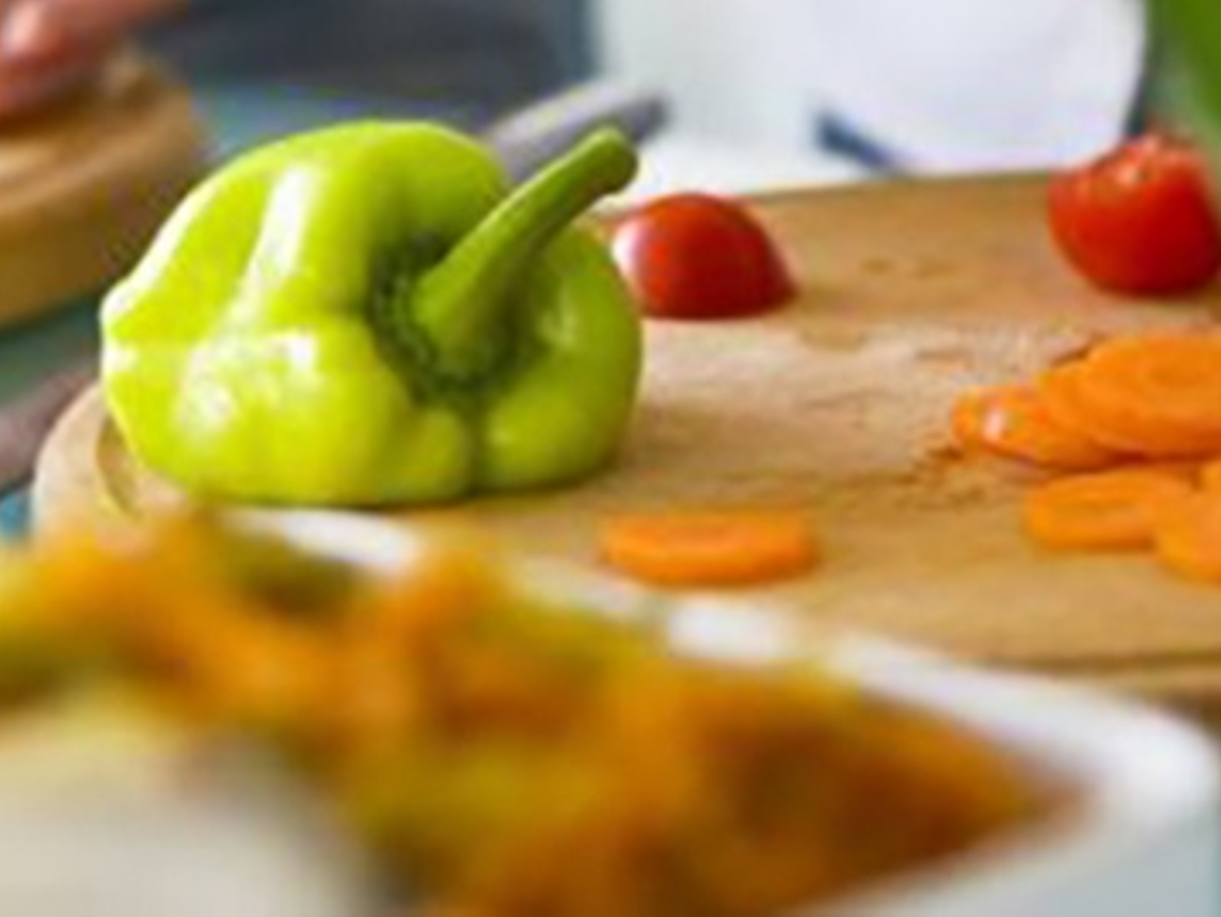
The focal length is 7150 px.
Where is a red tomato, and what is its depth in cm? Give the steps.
Pixel: (700, 260)
Edges: (615, 236), (796, 288)
Size in the image = √((796 − 615)² + (288 − 236)²) = 188 px
True size ≈ 3.3 cm
Distance from the camera = focal length × true size / size in the image = 7150 × 3.3 / 188 = 125.5 cm
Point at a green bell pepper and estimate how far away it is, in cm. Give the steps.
Pixel: (376, 322)
Edges: (110, 356), (629, 294)
Size in the image = √((629 − 110)² + (356 − 294)²) = 523 px
True size ≈ 8.5 cm
Distance from the camera = focal length × true size / size in the image = 7150 × 8.5 / 523 = 116.2 cm
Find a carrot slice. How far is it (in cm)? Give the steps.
Pixel: (711, 547)
Edges: (605, 547), (816, 547)
Size in the image = 816 − 605 = 211 px
True size ≈ 3.3 cm
Distance from the camera = focal length × true size / size in the image = 7150 × 3.3 / 211 = 111.8 cm
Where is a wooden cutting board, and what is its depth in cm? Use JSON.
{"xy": [949, 526], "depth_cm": 111.8}
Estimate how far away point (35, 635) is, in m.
0.806
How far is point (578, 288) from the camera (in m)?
1.167
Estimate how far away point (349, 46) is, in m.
1.725
